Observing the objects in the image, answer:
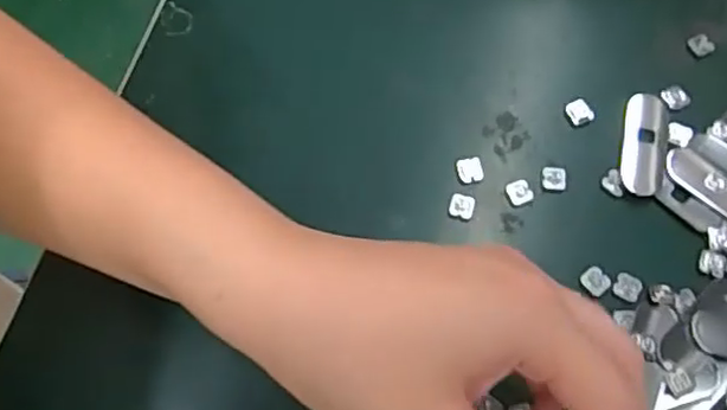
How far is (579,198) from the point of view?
0.320 meters

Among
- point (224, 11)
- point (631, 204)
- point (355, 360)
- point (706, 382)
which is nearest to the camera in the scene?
point (355, 360)

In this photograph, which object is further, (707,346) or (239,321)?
(707,346)

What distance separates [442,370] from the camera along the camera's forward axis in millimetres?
192

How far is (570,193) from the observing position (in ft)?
1.053

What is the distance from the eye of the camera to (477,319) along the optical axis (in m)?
0.193

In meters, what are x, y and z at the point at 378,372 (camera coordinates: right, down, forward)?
(0.004, 0.044, 0.194)

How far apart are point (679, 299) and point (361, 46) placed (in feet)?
0.597

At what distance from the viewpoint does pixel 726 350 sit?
0.960 feet

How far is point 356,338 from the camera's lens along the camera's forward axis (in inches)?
7.71

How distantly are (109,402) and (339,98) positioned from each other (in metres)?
0.165

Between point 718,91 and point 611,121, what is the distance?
52 millimetres

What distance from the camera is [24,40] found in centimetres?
28.4

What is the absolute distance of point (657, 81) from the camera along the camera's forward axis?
343 millimetres

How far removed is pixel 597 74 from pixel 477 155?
2.82 inches

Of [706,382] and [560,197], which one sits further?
[560,197]

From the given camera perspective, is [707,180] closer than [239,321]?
No

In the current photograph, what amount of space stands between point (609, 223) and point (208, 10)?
0.704ft

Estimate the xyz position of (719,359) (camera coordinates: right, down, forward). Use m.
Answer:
(0.141, 0.061, 0.291)

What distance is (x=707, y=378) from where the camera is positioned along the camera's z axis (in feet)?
0.946

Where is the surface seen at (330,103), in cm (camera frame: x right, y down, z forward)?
(-1.5, -4.7, 34.4)

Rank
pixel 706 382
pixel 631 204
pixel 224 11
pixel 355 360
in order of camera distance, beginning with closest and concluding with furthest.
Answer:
pixel 355 360, pixel 706 382, pixel 631 204, pixel 224 11

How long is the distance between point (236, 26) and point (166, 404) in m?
0.180
